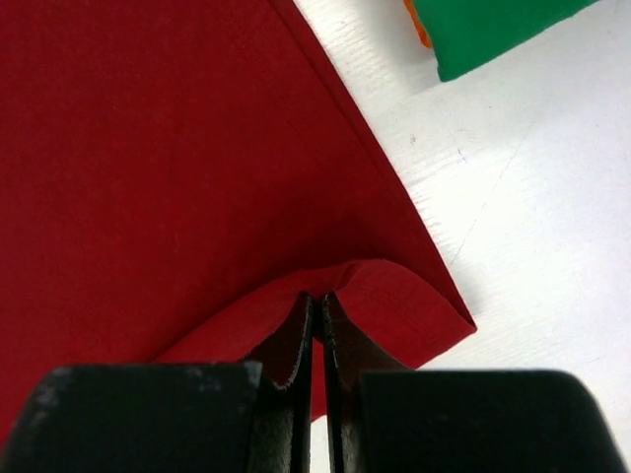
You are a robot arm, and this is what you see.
real distance pixel <462, 47> to the green t-shirt located at <493, 33>:
0.012 m
far object the green t-shirt located at <493, 33> vs pixel <355, 79>:
Pixel <355, 79>
pixel <232, 420> z-depth:
0.031 m
